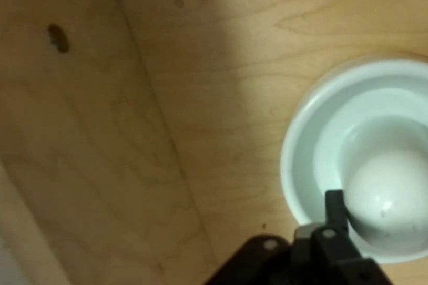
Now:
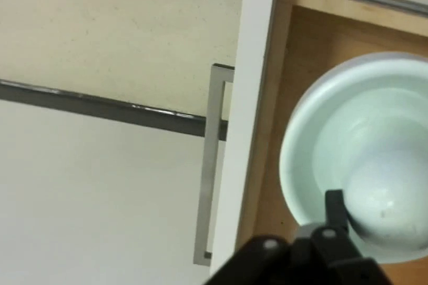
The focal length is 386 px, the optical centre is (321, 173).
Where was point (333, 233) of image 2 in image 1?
on the gripper
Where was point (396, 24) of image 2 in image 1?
out of view
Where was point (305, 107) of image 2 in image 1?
moved
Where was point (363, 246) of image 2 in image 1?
moved
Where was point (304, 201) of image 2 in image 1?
moved
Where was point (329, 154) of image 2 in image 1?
moved
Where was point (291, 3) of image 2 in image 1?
out of view
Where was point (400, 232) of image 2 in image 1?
moved
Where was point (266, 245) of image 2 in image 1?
on the gripper
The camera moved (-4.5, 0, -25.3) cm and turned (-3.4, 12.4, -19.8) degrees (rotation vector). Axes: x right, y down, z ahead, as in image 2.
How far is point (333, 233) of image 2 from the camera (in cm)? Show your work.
Match in image 1: it moves with the camera, so can't triangulate
Estimated depth ~ 12.5 cm
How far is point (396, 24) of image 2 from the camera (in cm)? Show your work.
Match in image 1: out of view, so can't triangulate
Estimated depth ~ 30.4 cm
